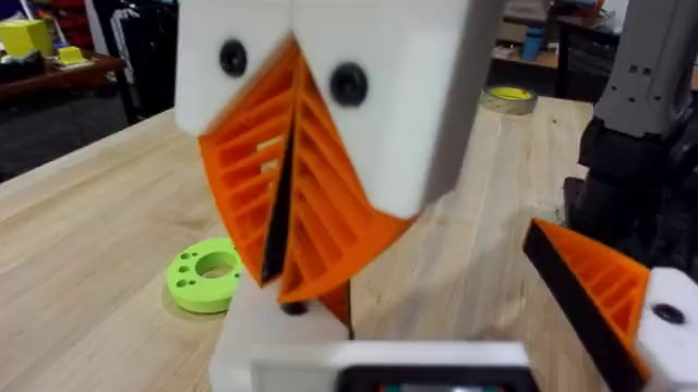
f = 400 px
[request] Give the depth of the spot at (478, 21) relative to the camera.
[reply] 9.1cm
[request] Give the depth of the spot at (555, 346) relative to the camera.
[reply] 33.4cm
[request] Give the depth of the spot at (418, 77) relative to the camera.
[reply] 9.7cm
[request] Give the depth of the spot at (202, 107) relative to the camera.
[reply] 11.0cm
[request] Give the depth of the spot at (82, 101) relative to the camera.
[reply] 321.9cm
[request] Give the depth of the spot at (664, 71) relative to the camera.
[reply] 34.1cm
